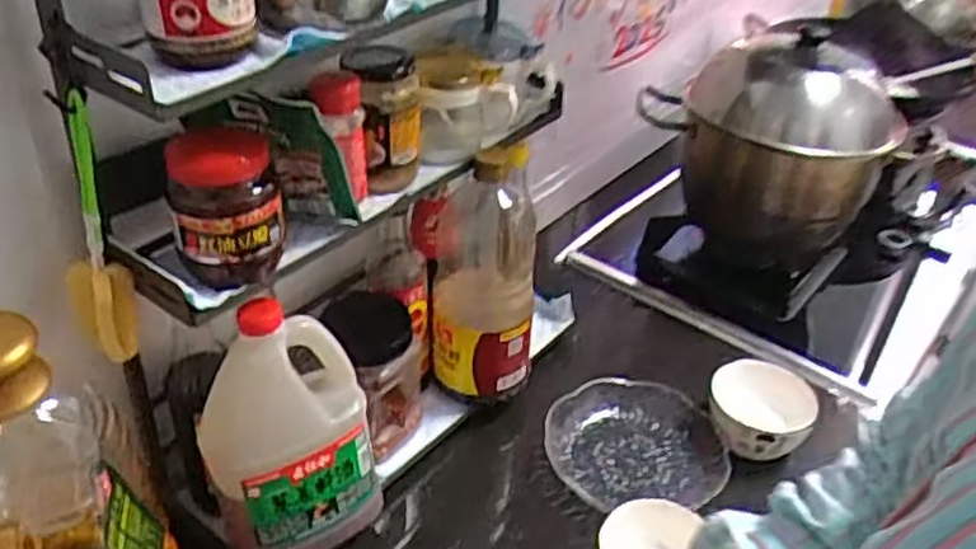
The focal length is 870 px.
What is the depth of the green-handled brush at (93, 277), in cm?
63.0
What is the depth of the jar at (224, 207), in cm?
65.9
